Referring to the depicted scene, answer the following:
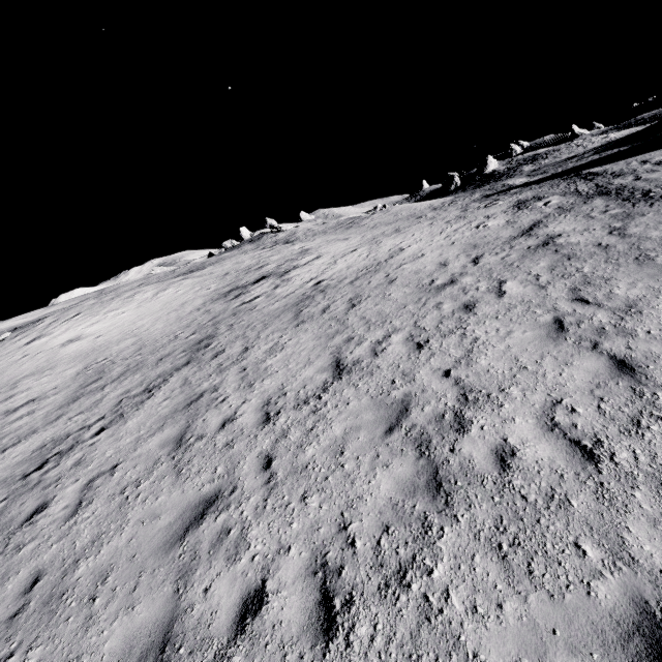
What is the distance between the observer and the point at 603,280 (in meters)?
8.67

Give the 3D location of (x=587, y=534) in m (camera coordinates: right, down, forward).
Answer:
(3.01, 2.39, 3.89)

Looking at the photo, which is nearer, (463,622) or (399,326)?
(463,622)

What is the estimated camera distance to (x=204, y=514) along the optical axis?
568cm

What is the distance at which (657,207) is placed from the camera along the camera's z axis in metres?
12.0

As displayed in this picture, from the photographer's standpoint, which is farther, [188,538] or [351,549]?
[188,538]

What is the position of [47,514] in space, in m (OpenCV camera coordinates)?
(-5.83, 3.77, 6.80)

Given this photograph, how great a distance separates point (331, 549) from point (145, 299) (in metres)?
19.7

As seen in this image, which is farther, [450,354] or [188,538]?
[450,354]

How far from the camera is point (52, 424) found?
10.2 m

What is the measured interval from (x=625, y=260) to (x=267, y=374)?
34.6 feet

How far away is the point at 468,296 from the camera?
10.1 m

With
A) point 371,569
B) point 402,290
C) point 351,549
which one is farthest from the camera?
point 402,290

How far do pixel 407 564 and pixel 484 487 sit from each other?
153 centimetres

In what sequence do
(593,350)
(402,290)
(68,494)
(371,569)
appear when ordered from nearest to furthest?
(371,569)
(593,350)
(68,494)
(402,290)

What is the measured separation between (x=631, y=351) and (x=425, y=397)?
3893 millimetres

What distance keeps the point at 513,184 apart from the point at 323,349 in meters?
28.4

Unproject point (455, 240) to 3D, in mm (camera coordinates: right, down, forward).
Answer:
(5925, -4302, 15734)

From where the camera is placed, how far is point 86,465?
7.90m

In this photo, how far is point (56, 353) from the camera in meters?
15.3

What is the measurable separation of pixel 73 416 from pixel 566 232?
18.2 m

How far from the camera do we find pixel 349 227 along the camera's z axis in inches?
1411

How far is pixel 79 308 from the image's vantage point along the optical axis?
1994 cm
